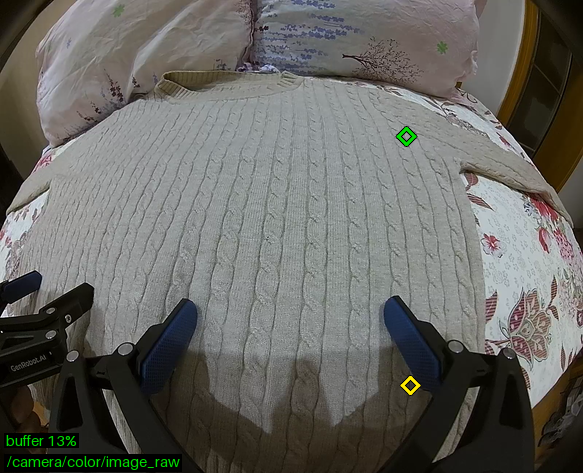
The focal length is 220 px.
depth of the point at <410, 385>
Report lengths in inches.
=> About 3.3 in from the camera.
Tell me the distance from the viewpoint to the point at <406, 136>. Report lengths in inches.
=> Approximately 7.3 in.
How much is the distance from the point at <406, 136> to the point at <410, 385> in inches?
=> My estimate is 8.3 in.
